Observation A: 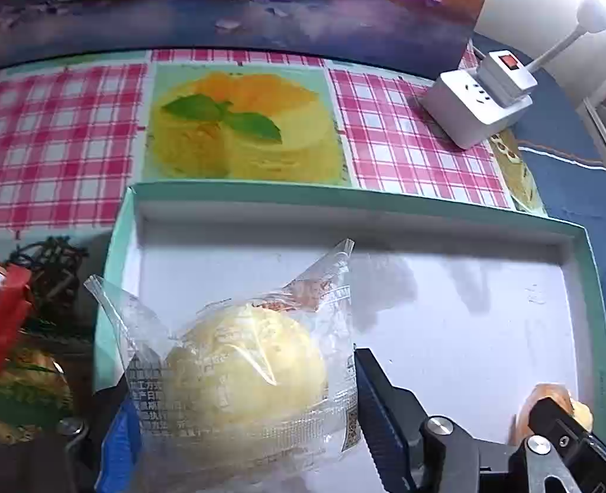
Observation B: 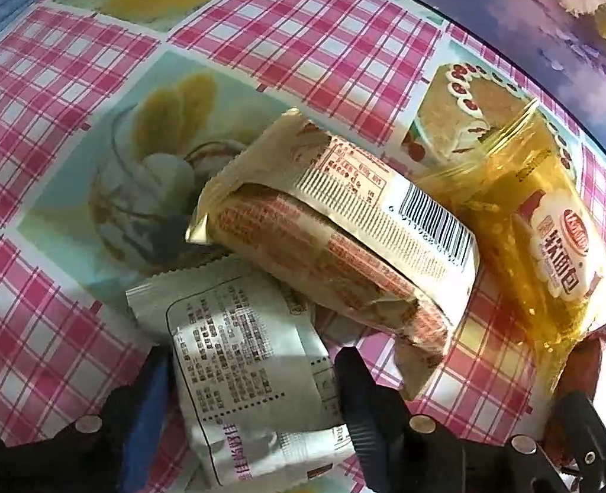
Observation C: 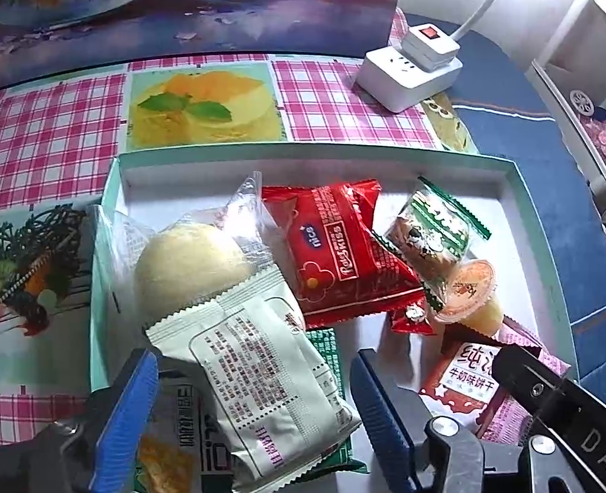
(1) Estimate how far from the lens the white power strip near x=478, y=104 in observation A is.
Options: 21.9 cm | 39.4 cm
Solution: 21.9 cm
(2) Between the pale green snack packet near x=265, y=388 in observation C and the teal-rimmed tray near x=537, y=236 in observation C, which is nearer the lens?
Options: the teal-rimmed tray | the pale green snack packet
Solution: the pale green snack packet
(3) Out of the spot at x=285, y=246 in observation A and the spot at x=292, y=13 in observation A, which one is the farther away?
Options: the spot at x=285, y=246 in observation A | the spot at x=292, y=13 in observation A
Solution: the spot at x=292, y=13 in observation A
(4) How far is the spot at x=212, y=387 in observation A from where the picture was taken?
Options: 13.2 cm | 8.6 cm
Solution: 8.6 cm
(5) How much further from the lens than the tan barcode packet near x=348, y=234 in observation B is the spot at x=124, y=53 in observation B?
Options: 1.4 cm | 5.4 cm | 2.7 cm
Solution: 5.4 cm
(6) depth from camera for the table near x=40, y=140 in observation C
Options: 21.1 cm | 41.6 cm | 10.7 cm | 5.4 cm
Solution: 21.1 cm
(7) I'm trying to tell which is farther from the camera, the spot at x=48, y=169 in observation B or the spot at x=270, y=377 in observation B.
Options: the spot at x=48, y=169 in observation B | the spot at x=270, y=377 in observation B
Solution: the spot at x=48, y=169 in observation B
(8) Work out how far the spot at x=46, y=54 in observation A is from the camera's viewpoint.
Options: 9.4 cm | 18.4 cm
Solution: 18.4 cm
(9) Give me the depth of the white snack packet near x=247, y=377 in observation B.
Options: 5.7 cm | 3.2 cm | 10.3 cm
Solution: 10.3 cm
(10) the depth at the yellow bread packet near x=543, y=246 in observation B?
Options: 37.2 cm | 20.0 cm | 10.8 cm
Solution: 10.8 cm
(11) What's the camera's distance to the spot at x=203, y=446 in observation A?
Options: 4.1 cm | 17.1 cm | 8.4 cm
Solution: 8.4 cm
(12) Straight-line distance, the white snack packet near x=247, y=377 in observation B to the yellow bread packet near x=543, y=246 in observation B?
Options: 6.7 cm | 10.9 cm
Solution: 10.9 cm
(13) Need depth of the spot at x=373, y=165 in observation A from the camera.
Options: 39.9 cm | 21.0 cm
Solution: 21.0 cm
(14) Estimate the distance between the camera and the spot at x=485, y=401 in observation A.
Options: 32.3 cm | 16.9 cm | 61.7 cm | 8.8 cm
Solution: 16.9 cm
